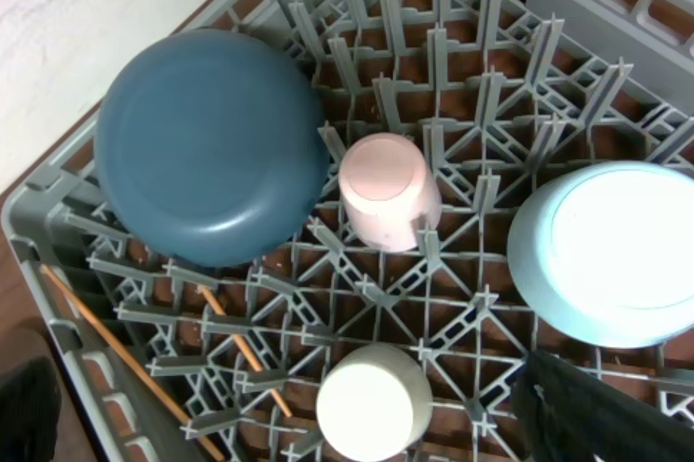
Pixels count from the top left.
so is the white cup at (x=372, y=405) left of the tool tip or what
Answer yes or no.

no

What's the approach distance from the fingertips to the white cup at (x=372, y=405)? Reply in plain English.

The approach-axis offset between the TCP and the white cup at (x=372, y=405) is 133 mm.

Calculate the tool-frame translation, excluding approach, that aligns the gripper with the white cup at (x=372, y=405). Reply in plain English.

To center the white cup at (x=372, y=405) on the tool axis, the gripper moves 53 mm to the right and 139 mm down.

